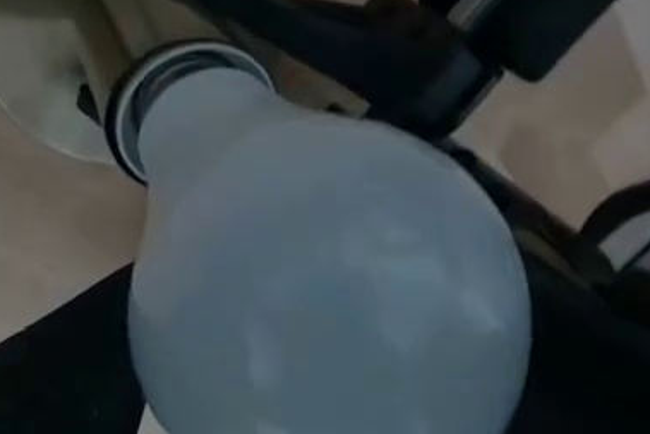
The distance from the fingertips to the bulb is 2 inches.
